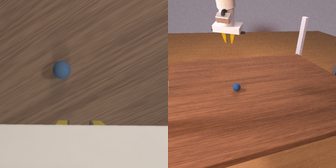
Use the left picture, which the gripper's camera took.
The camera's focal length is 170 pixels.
### From the fingertips, how far forward (along the gripper axis) is the ball? Use centimeters.
22.9

### Does the ray from the fingers go within 1 cm of the ball?
No

